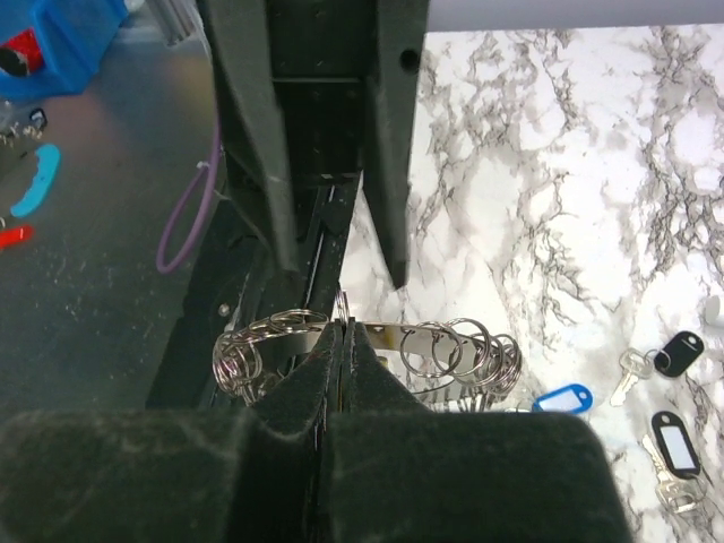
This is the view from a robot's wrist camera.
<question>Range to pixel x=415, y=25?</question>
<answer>about 16.0 cm</answer>
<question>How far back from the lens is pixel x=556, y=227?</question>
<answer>about 43.3 cm</answer>
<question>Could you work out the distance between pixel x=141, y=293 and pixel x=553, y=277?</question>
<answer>about 41.1 cm</answer>
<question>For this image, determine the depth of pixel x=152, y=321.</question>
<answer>about 44.3 cm</answer>
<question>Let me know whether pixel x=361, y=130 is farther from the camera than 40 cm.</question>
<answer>nope</answer>
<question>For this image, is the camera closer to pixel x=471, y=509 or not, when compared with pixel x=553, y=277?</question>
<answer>yep</answer>
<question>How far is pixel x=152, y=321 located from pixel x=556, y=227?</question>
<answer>about 41.1 cm</answer>
